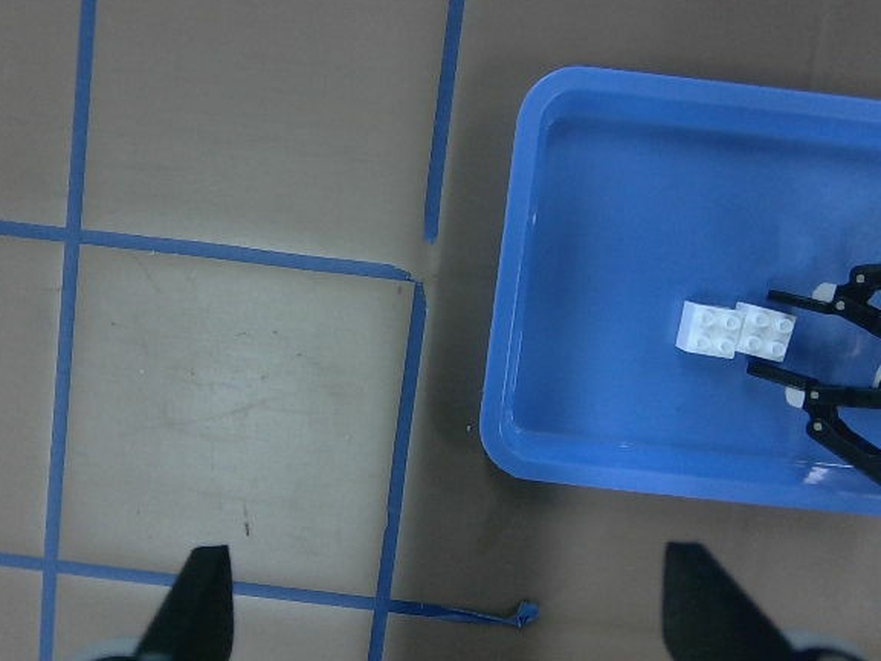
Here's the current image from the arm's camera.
How much must you move, and which ways, to put your fingers on the block at x=709, y=328? -> Should be 19.3 cm right, 0.4 cm up and 30.5 cm forward.
How much must you move, and which ways, to put your fingers on the shallow blue plastic tray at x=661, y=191? -> Should be 16.6 cm right, 9.5 cm up and 32.5 cm forward.
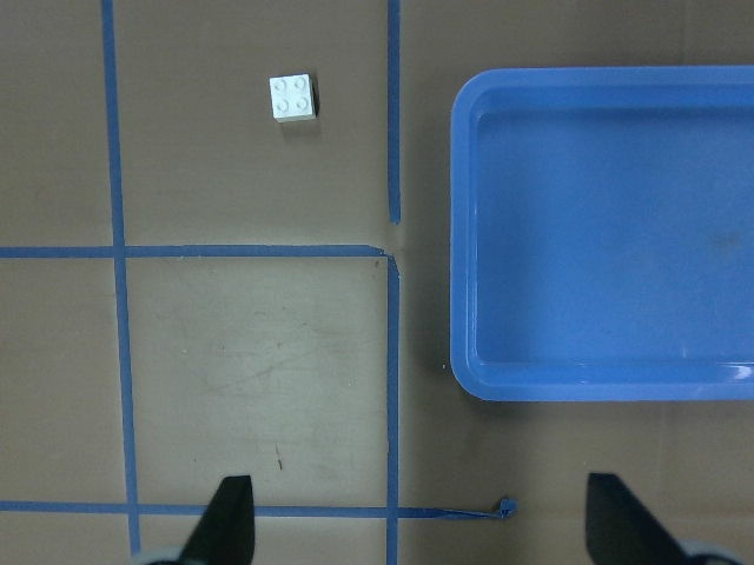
How much must you move, and which ways, to put your fingers on the shallow blue plastic tray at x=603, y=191? -> Should be 17.6 cm right, 10.4 cm up and 31.1 cm forward.
